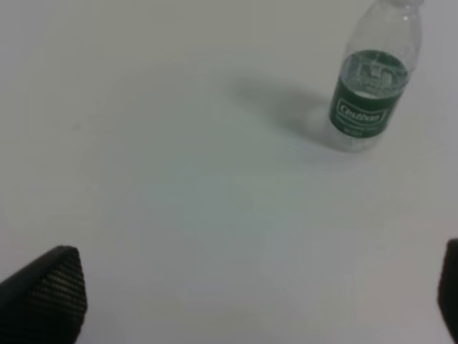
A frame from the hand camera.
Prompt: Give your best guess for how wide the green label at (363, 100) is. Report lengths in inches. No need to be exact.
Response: around 2 inches

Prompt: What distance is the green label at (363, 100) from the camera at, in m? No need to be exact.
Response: around 0.37 meters

